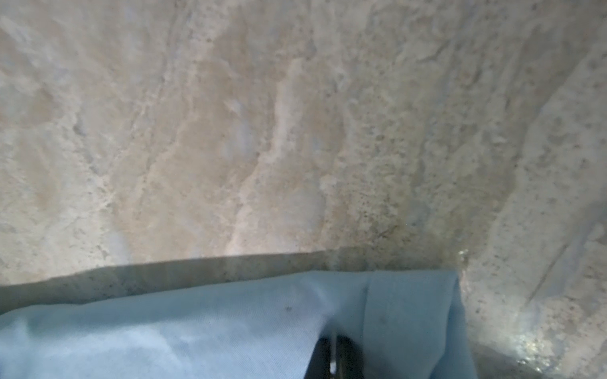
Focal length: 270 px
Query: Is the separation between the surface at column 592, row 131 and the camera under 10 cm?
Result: Yep.
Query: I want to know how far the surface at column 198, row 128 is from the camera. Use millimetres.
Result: 82 mm.
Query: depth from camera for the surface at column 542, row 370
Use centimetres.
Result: 7.6 cm.
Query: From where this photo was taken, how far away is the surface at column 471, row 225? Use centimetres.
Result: 7.0 cm.
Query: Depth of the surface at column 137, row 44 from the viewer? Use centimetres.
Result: 7.9 cm.
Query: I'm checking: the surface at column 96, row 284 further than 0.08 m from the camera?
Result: Yep.
